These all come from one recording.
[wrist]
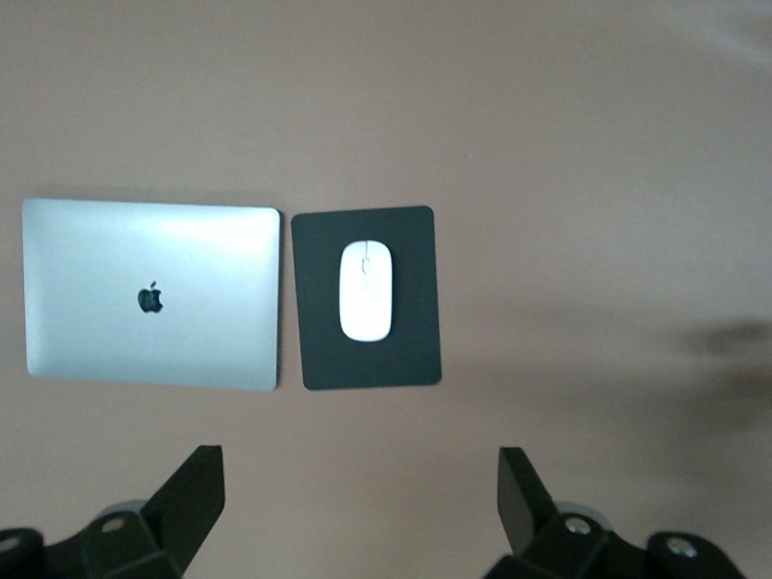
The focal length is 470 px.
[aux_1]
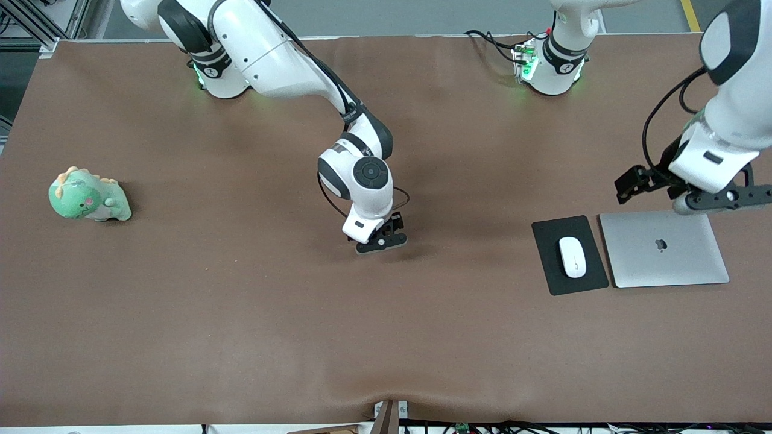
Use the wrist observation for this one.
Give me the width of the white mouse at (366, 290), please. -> ~58 mm
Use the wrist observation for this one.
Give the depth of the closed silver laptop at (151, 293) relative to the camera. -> ~547 mm
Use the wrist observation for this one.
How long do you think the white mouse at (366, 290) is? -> ~116 mm
